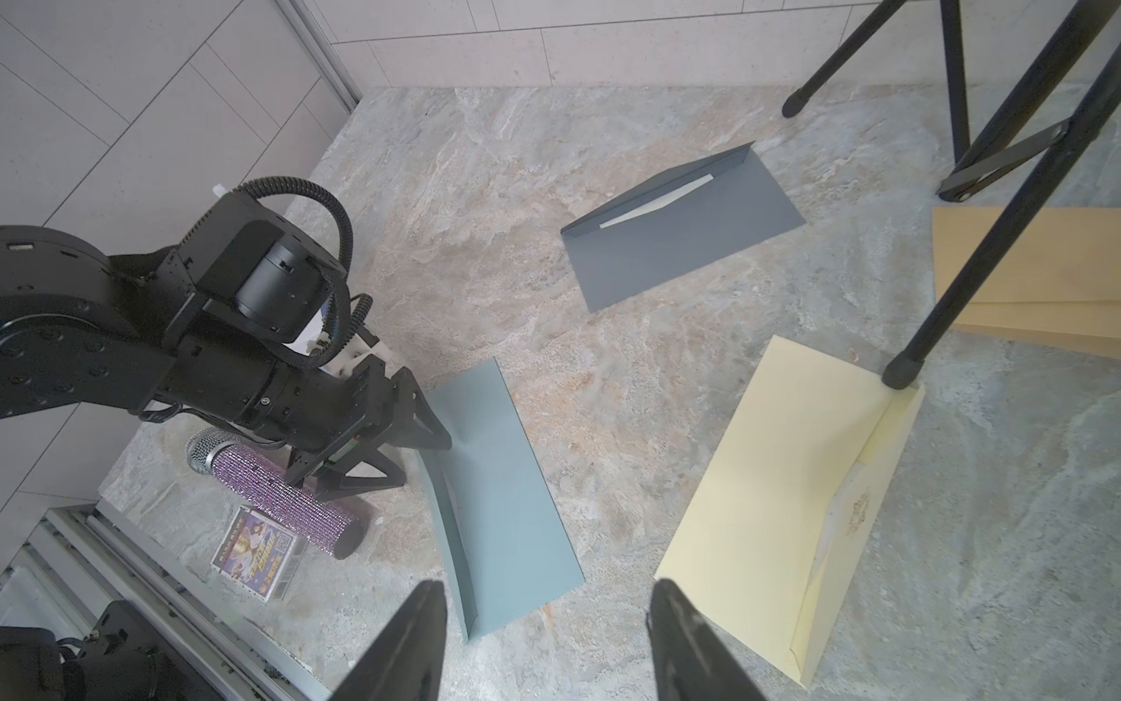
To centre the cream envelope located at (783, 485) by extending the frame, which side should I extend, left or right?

right

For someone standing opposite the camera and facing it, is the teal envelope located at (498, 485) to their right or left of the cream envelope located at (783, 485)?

right

